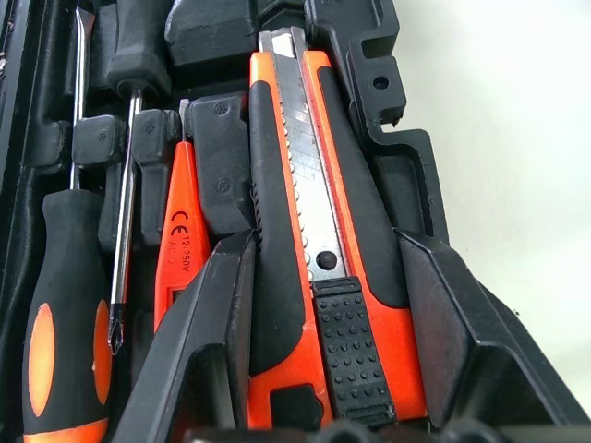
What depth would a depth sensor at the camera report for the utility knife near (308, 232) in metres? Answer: ~0.103 metres
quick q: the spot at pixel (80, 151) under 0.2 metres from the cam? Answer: yep
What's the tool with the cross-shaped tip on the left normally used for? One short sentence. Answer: It's used to turn cross-head screws.
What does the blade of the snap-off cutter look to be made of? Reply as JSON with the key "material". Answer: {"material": "metal"}
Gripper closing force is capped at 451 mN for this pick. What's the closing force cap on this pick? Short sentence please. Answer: The closing force is capped at 451 mN.
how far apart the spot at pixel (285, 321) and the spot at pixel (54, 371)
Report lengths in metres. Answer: ~0.067 metres
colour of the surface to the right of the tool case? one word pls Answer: White
